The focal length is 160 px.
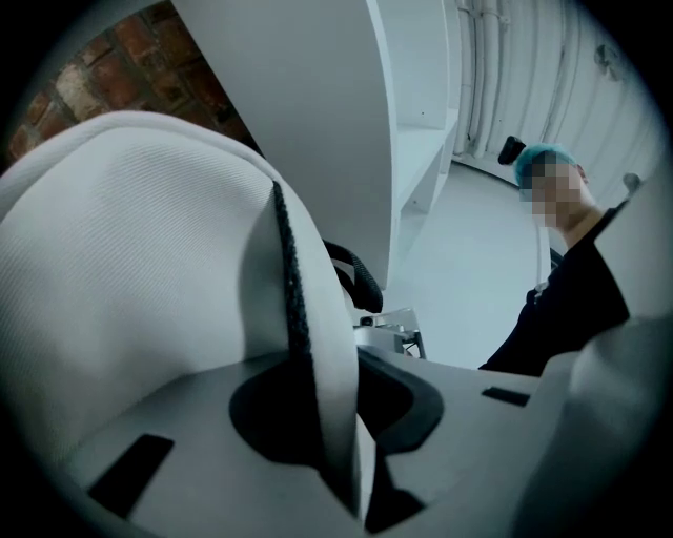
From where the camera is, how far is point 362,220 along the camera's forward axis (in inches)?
9.61

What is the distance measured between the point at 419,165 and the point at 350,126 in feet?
0.53

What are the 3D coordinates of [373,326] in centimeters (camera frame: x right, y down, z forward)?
(5.3, 8.3, 21.8)

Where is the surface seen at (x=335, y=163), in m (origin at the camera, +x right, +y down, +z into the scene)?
(-0.001, -0.130, 0.175)

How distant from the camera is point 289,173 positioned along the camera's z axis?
25.2 centimetres

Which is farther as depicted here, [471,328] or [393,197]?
[471,328]

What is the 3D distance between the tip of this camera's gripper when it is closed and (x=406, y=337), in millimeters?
113

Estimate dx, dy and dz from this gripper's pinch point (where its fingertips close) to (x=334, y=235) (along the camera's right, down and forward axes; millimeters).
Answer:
(-12, -129, 252)

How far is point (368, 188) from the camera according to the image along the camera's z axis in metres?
0.18

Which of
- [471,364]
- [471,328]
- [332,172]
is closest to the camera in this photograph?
[332,172]

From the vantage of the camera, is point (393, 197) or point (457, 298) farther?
point (457, 298)

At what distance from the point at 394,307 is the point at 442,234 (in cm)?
52.0

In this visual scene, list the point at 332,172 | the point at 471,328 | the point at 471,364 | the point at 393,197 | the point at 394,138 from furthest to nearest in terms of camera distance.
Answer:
the point at 471,328 → the point at 471,364 → the point at 332,172 → the point at 393,197 → the point at 394,138

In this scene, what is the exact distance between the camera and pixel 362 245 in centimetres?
31.7

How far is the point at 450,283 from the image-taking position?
69.1 centimetres

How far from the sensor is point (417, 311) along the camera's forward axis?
67.9 centimetres

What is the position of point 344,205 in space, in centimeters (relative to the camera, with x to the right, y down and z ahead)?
(1.2, -10.0, 24.1)

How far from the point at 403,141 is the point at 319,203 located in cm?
22.3

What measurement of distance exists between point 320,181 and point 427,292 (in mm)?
714

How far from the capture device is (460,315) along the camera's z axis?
0.61m

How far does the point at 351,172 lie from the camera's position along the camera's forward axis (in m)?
0.17

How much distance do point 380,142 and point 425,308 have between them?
736 millimetres

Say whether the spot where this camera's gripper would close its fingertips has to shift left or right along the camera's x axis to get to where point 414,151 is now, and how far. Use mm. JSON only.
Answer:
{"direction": "right", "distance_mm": 138}

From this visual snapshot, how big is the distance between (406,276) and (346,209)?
635mm

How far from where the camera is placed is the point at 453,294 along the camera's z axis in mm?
663

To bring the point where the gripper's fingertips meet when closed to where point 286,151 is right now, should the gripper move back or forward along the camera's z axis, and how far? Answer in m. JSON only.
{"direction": "forward", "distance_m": 0.094}

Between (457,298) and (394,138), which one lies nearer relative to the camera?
(394,138)
